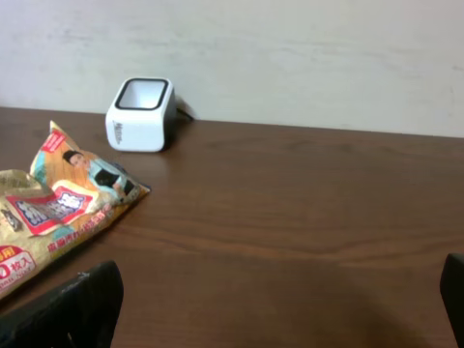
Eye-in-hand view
Prompt: In the picture, is moving to the snack bag @ (39, 211) from the centre a move away from or towards the right edge?
Response: away from

Prompt: If the small white box @ (139, 121) were pushed directly toward the centre of the photo, which way would it move in the image, left or right?
Response: right

